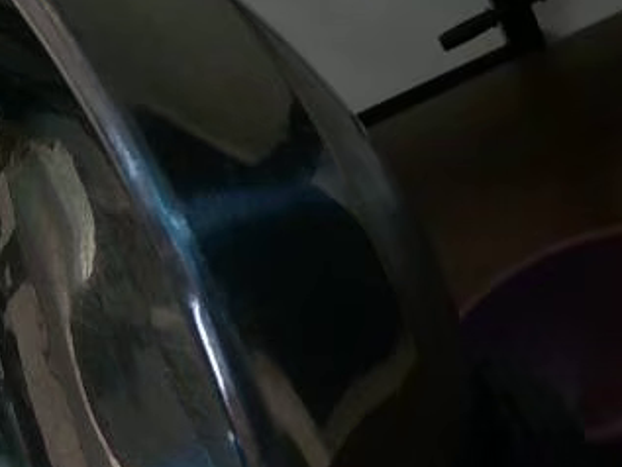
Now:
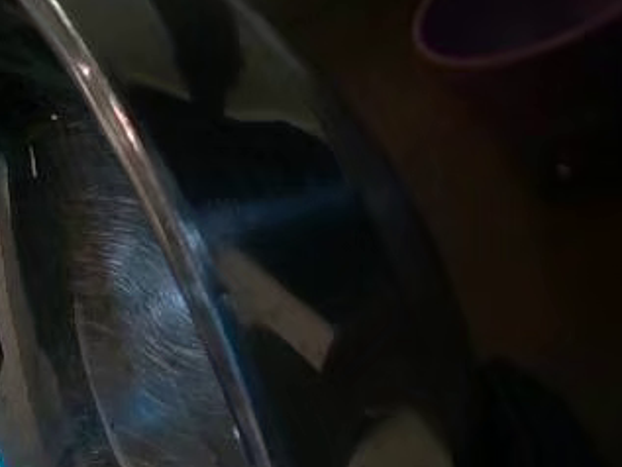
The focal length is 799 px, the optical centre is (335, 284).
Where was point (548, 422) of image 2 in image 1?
on the gripper
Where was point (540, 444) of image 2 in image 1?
on the gripper
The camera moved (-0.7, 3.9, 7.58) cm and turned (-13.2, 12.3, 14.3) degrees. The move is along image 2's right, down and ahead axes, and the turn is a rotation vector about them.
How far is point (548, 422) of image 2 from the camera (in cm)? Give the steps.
Match in image 1: it moves with the camera, so can't triangulate
Estimated depth: about 7.8 cm
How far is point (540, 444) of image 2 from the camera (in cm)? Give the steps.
Match in image 1: it moves with the camera, so can't triangulate
Estimated depth: about 7.6 cm
